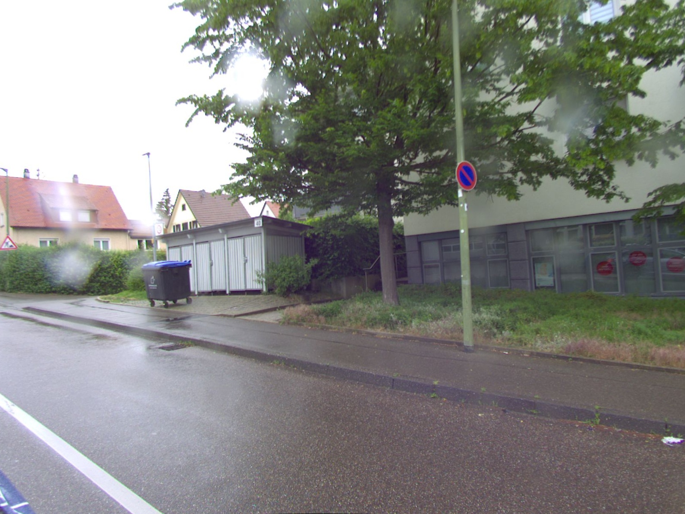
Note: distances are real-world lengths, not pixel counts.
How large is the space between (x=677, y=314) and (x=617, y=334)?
2028mm

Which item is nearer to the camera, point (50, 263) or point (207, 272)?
point (207, 272)

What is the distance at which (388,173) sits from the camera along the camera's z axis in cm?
788

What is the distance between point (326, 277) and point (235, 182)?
15.3 feet

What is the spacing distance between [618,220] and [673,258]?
134 centimetres

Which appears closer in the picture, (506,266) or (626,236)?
(626,236)

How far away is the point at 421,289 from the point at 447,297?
6.33ft

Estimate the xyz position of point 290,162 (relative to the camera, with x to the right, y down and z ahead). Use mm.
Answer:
(-1076, -1882, 8751)

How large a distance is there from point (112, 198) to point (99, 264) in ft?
93.2

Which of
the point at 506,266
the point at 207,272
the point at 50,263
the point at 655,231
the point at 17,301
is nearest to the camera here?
the point at 655,231

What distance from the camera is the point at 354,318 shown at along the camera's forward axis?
8.06 meters

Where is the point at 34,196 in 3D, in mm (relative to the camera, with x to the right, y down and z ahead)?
(-29532, -5590, 39571)

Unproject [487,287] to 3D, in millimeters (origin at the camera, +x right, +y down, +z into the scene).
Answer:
(4158, 852, 12469)

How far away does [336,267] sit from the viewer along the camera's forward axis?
13.6 meters

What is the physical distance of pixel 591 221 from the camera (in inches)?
421

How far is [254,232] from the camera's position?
1281cm

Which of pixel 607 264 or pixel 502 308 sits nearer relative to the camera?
pixel 502 308

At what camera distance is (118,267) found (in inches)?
866

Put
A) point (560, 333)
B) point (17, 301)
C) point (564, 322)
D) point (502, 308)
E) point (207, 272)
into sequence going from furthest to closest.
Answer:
point (17, 301)
point (207, 272)
point (502, 308)
point (564, 322)
point (560, 333)

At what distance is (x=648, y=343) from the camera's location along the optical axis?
5783 mm

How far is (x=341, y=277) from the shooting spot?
13.5 metres

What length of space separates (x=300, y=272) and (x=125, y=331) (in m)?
4.83

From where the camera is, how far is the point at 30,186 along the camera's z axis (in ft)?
132
